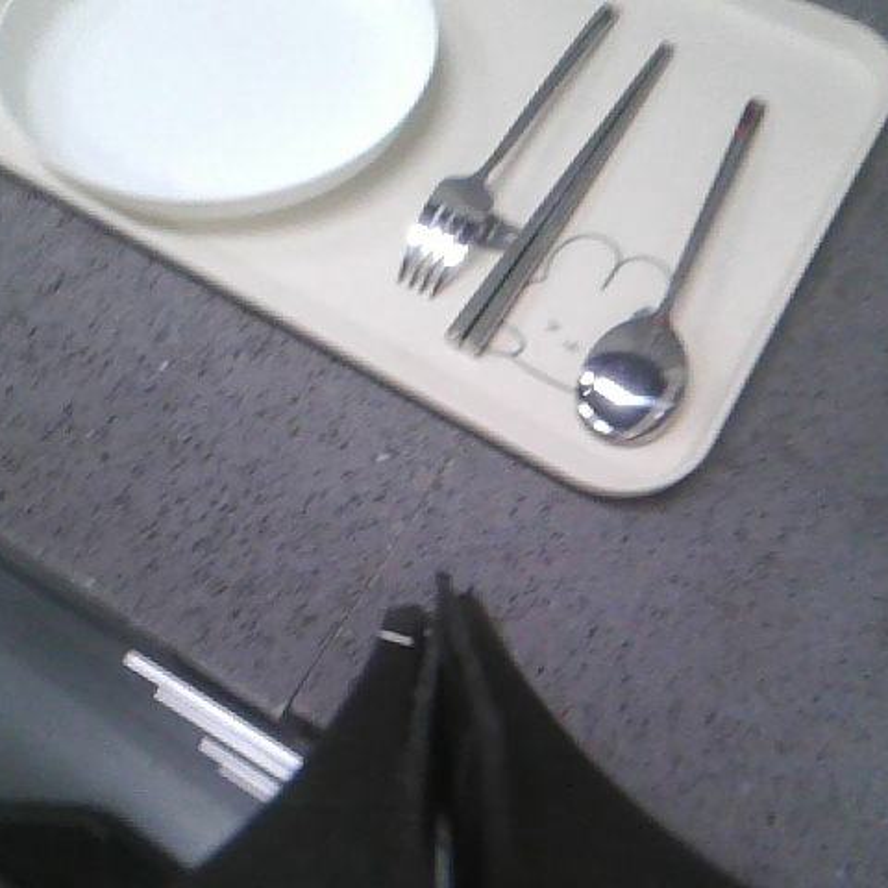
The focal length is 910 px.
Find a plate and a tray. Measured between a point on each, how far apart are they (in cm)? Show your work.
Plate: pixel (217, 89), depth ≈ 39.5 cm
Tray: pixel (800, 206), depth ≈ 37.5 cm
Gap across the image ≈ 24.9 cm
Depth gap = 39.5 - 37.5 = 2.0 cm
Distance = sqrt(gap across the image^2 + depth gap^2) = sqrt(24.9^2 + 2.0^2) = 25.0 cm
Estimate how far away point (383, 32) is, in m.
0.413
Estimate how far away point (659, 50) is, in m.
0.415
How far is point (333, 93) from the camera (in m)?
0.395
